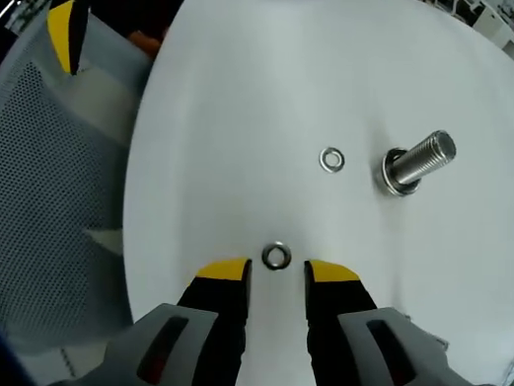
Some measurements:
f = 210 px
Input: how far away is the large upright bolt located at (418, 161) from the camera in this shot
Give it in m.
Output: The depth at the large upright bolt located at (418, 161) is 0.100 m.
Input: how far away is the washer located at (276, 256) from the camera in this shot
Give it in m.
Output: The estimated depth of the washer located at (276, 256) from the camera is 0.132 m.
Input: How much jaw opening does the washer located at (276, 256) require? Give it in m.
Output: The width of the washer located at (276, 256) is 0.020 m.
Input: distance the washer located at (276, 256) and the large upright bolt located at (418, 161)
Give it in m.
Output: The washer located at (276, 256) and the large upright bolt located at (418, 161) are 0.108 m apart.
